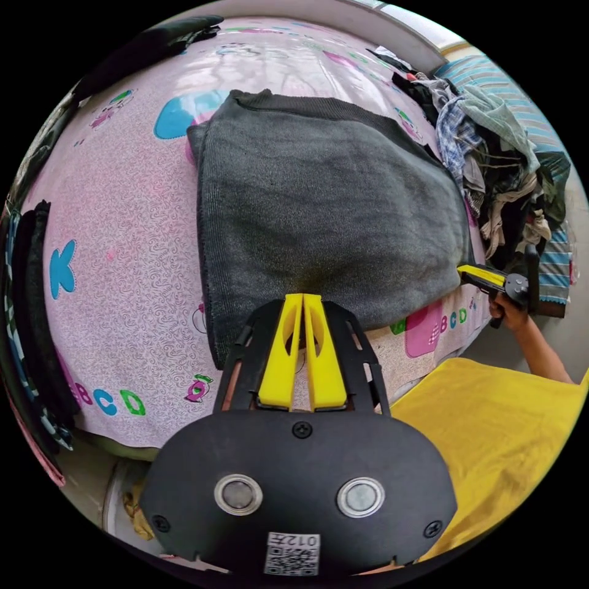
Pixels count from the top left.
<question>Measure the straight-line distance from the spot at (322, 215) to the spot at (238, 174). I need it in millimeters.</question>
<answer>Approximately 107 millimeters</answer>
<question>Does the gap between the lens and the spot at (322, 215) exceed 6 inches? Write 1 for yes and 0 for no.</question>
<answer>1</answer>
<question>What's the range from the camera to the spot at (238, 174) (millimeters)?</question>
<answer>Approximately 150 millimeters</answer>
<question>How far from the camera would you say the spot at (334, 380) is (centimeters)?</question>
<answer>Approximately 6.9 centimeters</answer>
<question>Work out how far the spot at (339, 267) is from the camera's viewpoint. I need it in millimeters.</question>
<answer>Approximately 204 millimeters</answer>
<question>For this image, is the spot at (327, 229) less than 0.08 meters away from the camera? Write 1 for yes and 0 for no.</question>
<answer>0</answer>
